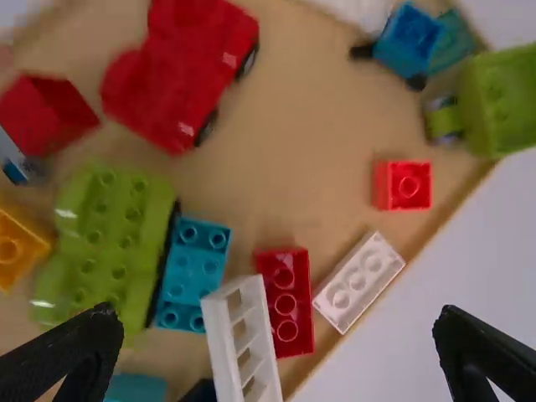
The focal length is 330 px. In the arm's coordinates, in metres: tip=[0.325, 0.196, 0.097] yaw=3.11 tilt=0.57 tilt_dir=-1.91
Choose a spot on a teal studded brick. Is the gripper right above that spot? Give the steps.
Teal studded brick: pixel (192, 271)
Where the gripper would land: (245, 279)
Gap right in the image ≈ -0.030 m
Gap up in the image ≈ 0.003 m
Image right, in the arm's axes = (cos(yaw), sin(yaw)) = (cos(3.11), sin(3.11)) = (-1.000, 0.032)
Image up, in the arm's axes = (-sin(yaw), cos(yaw)) = (-0.032, -1.000)
Move = gap right × image right + gap up × image up = -0.030 × (-1.000, 0.032) + 0.003 × (-0.032, -1.000) = (0.030, -0.004) m
Goal = tip + move = (0.325, 0.196) + (0.030, -0.004) = (0.355, 0.192) m
Length of the move = √(0.030² + (-0.004)²) = 0.030 m
Lined up (within 0.02 m)? 0.030 ≥ 0.02, so no
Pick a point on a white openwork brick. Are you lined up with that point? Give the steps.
White openwork brick: pixel (245, 339)
Where the gripper would land: (245, 279)
Gap right in the image ≈ 0.000 m
Gap up in the image ≈ -0.032 m
Image right, in the arm's axes = (cos(yaw), sin(yaw)) = (cos(3.11), sin(3.11)) = (-1.000, 0.032)
Image up, in the arm's axes = (-sin(yaw), cos(yaw)) = (-0.032, -1.000)
Move = gap right × image right + gap up × image up = 0.000 × (-1.000, 0.032) + (-0.032) × (-0.032, -1.000) = (0.001, 0.032) m
Goal = tip + move = (0.325, 0.196) + (0.001, 0.032) = (0.326, 0.228) m
Length of the move = √(0.001² + 0.032²) = 0.032 m
Lined up (within 0.02 m)? 0.032 ≥ 0.02, so no
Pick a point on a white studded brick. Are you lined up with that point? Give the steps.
White studded brick: pixel (359, 280)
Where the gripper would land: (245, 279)
Gap right in the image ≈ 0.078 m
Gap up in the image ≈ -0.007 m
Image right, in the arm's axes = (cos(yaw), sin(yaw)) = (cos(3.11), sin(3.11)) = (-1.000, 0.032)
Image up, in the arm's axes = (-sin(yaw), cos(yaw)) = (-0.032, -1.000)
Move = gap right × image right + gap up × image up = 0.078 × (-1.000, 0.032) + (-0.007) × (-0.032, -1.000) = (-0.078, 0.009) m
Goal = tip + move = (0.325, 0.196) + (-0.078, 0.009) = (0.247, 0.205) m
Length of the move = √((-0.078)² + 0.009²) = 0.079 m
Lined up (within 0.02 m)? 0.079 ≥ 0.02, so no
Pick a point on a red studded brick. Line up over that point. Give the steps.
Red studded brick: pixel (286, 302)
Where the gripper would land: (245, 279)
Gap right in the image ≈ 0.026 m
Gap up in the image ≈ -0.016 m
Image right, in the arm's axes = (cos(yaw), sin(yaw)) = (cos(3.11), sin(3.11)) = (-1.000, 0.032)
Image up, in the arm's axes = (-sin(yaw), cos(yaw)) = (-0.032, -1.000)
Move = gap right × image right + gap up × image up = 0.026 × (-1.000, 0.032) + (-0.016) × (-0.032, -1.000) = (-0.025, 0.017) m
Goal = tip + move = (0.325, 0.196) + (-0.025, 0.017) = (0.300, 0.213) m
Length of the move = √((-0.025)² + 0.017²) = 0.030 m
Already lined up (within 0.02 m)? 0.030 ≥ 0.02, so no
